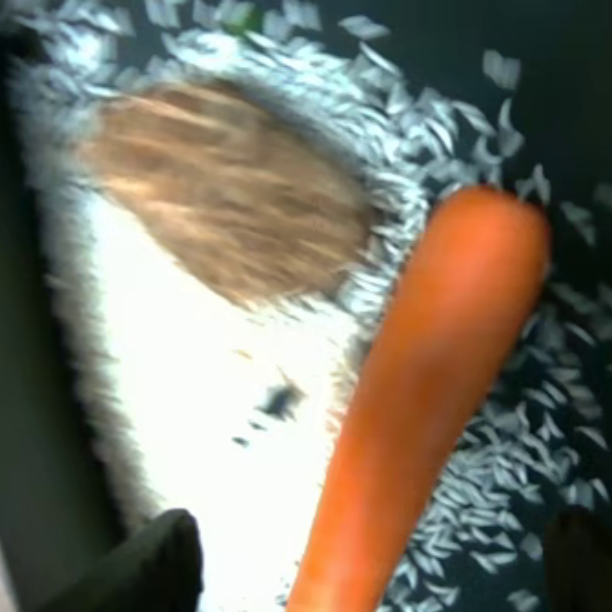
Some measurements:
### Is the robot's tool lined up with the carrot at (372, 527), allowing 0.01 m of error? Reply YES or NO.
NO

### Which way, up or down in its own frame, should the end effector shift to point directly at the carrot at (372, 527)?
For pointing at the carrot at (372, 527), the required vertical shift in the end effector's frame is down.

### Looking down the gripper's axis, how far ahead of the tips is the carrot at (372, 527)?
Moving straight along its axis, the tool tip reaches the level of the carrot at (372, 527) after 3.2 cm.

